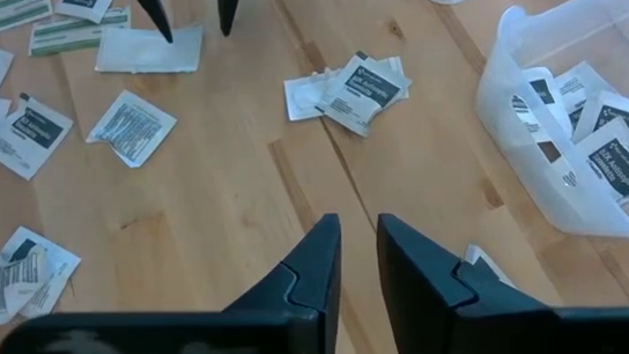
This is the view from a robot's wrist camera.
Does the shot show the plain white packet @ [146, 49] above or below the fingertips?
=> Above
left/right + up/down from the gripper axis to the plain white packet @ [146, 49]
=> Left: 16.2 cm and up: 4.0 cm
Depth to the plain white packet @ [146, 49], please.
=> About 30.9 cm
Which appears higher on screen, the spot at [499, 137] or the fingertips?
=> The spot at [499, 137]
